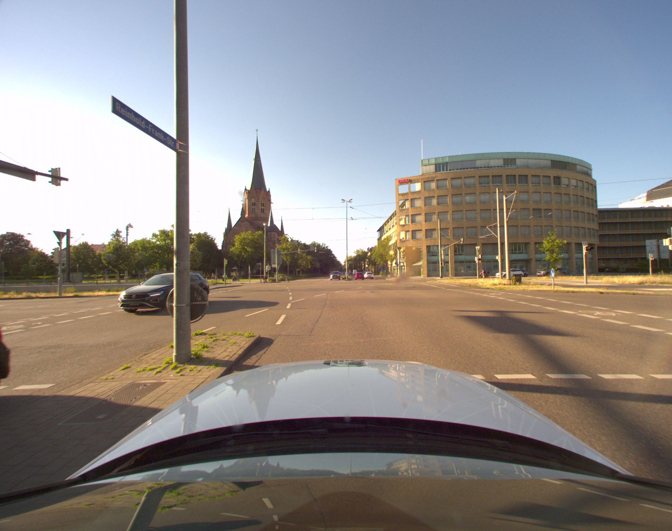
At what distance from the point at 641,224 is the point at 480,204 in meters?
51.7

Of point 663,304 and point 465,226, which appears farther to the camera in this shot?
point 465,226

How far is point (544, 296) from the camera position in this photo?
1191 centimetres

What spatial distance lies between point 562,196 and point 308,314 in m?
68.4

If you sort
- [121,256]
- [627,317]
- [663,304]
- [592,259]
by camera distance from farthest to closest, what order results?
[592,259]
[121,256]
[663,304]
[627,317]

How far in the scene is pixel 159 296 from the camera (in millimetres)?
10110

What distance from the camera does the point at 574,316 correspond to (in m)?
7.30

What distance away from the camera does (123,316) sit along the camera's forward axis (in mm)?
9359

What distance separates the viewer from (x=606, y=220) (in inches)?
2597

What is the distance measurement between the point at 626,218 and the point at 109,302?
4057 inches

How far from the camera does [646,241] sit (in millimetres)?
54561

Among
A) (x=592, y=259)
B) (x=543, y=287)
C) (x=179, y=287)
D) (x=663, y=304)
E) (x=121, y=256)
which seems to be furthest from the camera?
(x=592, y=259)

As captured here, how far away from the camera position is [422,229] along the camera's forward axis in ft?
180

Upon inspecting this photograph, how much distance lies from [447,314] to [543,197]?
61233 millimetres

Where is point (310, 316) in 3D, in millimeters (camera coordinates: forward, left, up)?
(8133, 972, -1663)

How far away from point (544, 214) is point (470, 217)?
15307mm

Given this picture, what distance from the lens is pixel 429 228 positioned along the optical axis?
54299mm

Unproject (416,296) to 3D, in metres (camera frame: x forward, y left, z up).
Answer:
(12.74, -3.83, -1.64)

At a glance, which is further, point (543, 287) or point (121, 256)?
point (121, 256)

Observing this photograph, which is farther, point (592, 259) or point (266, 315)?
point (592, 259)

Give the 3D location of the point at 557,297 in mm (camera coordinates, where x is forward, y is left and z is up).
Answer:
(11653, -10062, -1527)

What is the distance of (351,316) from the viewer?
792 cm

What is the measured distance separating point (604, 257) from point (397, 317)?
87.0m
